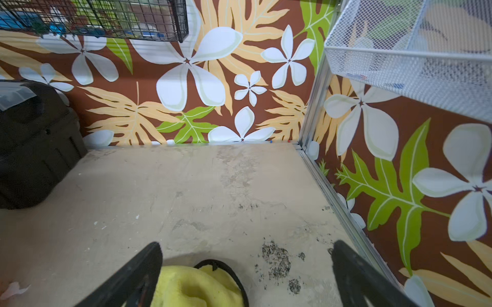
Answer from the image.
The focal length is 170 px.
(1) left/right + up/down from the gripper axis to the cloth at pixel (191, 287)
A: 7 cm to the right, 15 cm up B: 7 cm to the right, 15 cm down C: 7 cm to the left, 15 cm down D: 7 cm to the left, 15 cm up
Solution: C
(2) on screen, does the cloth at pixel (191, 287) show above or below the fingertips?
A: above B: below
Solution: B
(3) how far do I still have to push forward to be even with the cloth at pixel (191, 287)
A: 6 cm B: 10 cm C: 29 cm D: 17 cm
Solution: A
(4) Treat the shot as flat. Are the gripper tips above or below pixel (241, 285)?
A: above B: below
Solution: A
